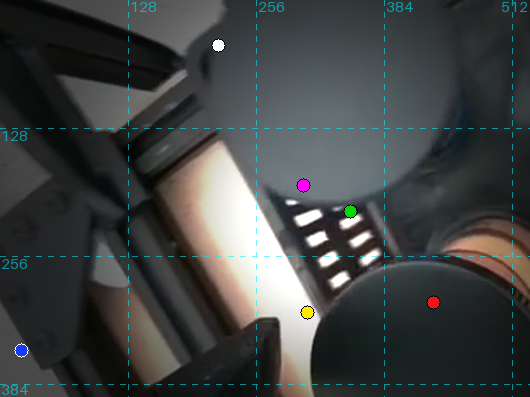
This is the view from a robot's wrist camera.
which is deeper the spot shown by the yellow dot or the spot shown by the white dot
The spot shown by the yellow dot
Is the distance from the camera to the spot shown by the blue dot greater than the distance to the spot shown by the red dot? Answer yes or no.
Yes
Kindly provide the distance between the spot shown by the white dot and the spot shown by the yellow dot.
Approximately 12.8 centimeters
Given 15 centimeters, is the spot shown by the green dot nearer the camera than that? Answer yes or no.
No
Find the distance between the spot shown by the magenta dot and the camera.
Approximately 10.6 centimeters
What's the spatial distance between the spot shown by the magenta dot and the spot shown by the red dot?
Approximately 3.3 centimeters
